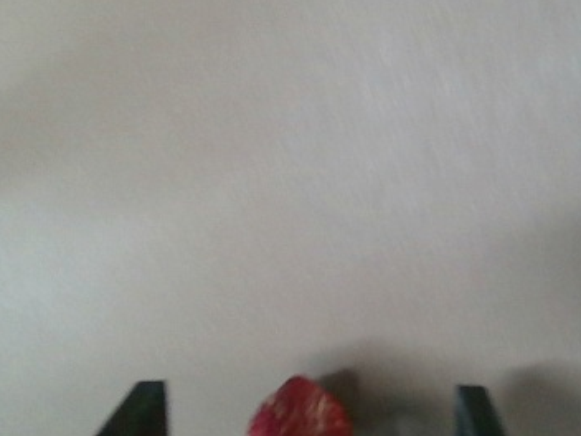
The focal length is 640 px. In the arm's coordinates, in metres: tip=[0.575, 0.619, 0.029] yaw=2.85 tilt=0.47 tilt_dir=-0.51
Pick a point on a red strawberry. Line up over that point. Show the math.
Red strawberry: at (299, 431)
Going straight down, the gripper lands at: (343, 390)
Offset right in the image ≈ -0.008 m
Offset up in the image ≈ -0.009 m
Image right, in the arm's axes = (cos(yaw), sin(yaw)) = (cos(2.85), sin(2.85)) = (-0.958, 0.287)
Image up, in the arm's axes = (-sin(yaw), cos(yaw)) = (-0.287, -0.958)
Move = offset right · image right + offset up · image up = -0.008 · (-0.958, 0.287) + (-0.009) · (-0.287, -0.958) = (0.010, 0.006) m
New position = tip + move = (0.575, 0.619) + (0.010, 0.006) = (0.585, 0.625) m
Length of the move = √(0.010² + 0.006²) = 0.012 m
Lined up to begin with (within 0.02 m)? 0.012 < 0.02, so yes
